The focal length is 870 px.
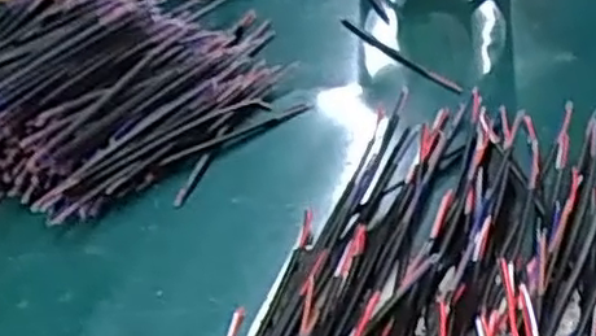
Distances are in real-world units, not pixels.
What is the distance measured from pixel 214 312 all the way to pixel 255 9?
0.332 meters

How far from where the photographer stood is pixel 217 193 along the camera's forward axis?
470 mm

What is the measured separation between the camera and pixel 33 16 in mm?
567

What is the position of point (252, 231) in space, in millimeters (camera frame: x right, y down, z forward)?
(-23, 32, 445)

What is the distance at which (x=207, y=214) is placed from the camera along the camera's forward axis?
45.6 centimetres

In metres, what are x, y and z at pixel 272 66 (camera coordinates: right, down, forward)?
(-0.016, -0.066, 0.576)

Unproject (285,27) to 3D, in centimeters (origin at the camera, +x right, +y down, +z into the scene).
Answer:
(-0.8, -10.3, 64.6)

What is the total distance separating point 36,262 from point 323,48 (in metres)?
0.265

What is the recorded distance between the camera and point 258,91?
0.553 metres

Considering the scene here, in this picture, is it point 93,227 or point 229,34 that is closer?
point 93,227

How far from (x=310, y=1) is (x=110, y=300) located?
357 millimetres

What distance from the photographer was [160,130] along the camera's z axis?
1.676ft

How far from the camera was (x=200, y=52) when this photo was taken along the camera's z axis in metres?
0.578

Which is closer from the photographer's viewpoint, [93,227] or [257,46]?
[93,227]

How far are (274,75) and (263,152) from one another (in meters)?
0.082

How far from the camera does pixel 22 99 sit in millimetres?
497

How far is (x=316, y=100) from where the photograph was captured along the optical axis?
0.549 m

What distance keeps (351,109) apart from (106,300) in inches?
7.85

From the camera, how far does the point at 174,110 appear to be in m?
0.528

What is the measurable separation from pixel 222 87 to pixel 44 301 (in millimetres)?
193
